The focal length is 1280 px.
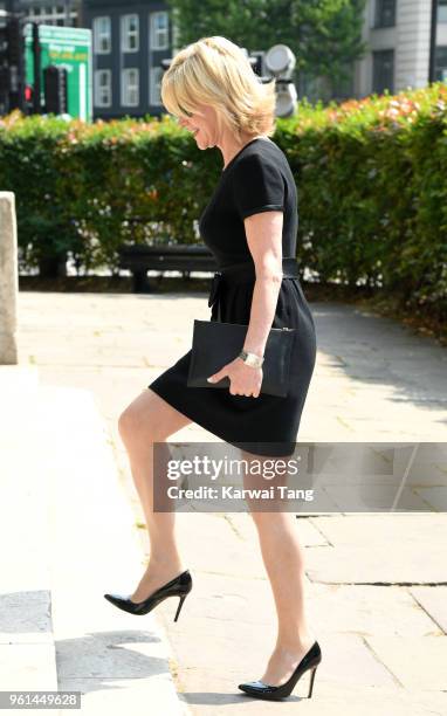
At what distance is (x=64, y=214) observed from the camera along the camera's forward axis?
17016 mm

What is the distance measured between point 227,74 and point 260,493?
3.77ft

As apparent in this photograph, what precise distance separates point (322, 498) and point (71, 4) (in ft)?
254

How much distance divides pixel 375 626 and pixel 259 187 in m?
1.66

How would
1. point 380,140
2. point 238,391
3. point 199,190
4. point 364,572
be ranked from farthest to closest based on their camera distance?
point 199,190 > point 380,140 > point 364,572 > point 238,391

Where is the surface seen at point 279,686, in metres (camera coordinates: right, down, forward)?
(0.15, 0.91, 3.56)

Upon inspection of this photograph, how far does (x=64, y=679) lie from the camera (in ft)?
11.9

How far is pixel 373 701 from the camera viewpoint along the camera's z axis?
12.0 feet

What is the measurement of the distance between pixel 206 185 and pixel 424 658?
1275 cm

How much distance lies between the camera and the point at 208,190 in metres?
16.4

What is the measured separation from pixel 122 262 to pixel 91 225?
103cm

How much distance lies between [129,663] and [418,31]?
188 feet

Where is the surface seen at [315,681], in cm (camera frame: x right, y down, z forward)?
(27, 96, 379)

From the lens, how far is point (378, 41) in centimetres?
6159

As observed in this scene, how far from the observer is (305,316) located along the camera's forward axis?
11.8 feet

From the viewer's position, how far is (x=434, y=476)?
6.24 meters

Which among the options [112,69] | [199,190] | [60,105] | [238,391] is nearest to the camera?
[238,391]

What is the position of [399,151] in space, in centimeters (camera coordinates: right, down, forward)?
(168, -197, 1220)

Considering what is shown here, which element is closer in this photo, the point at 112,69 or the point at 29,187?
the point at 29,187

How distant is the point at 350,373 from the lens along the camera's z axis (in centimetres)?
936

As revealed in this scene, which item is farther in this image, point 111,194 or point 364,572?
point 111,194

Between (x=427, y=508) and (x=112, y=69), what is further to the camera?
(x=112, y=69)

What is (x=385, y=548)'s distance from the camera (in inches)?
202
